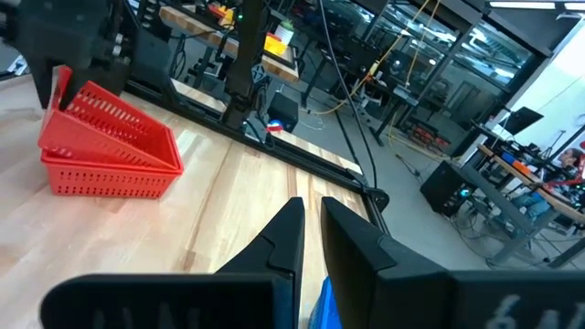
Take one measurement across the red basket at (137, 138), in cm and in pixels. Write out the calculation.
Actual size ≈ 16.8 cm
Edge pixels: (50, 107), (177, 148)
Apparent size = √((177 − 50)² + (148 − 107)²) = 133 px
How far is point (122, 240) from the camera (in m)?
0.346
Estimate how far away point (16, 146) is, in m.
0.395
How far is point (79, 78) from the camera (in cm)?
32.0
